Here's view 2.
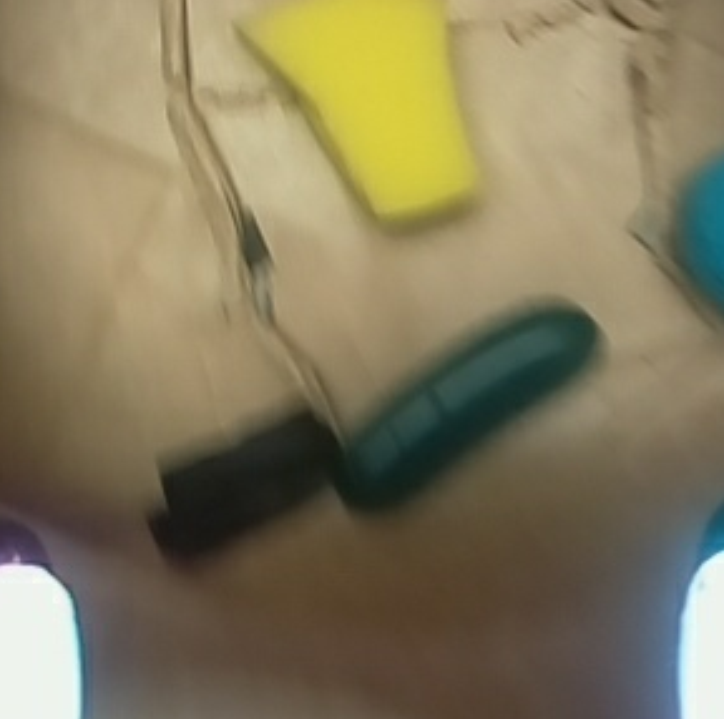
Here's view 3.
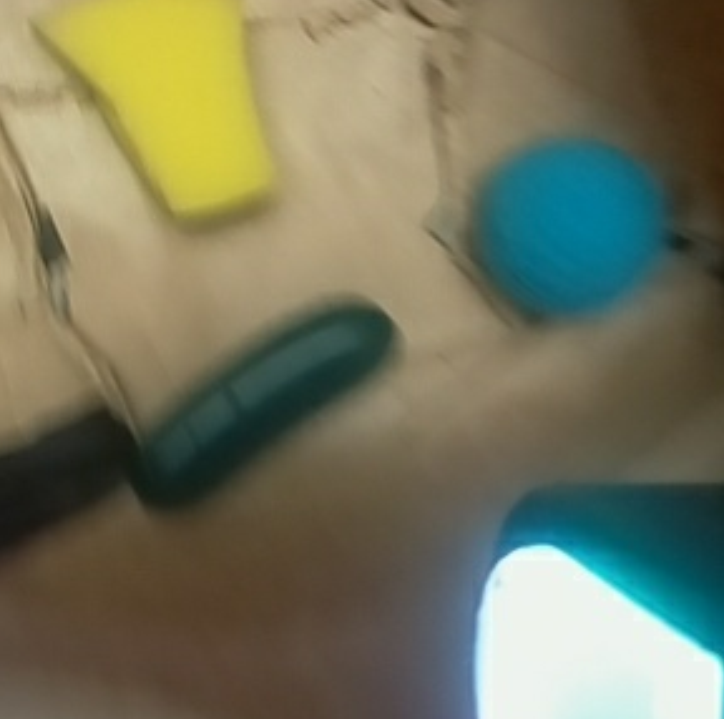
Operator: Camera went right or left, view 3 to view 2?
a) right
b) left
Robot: b)
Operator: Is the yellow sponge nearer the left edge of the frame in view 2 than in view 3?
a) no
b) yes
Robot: a)
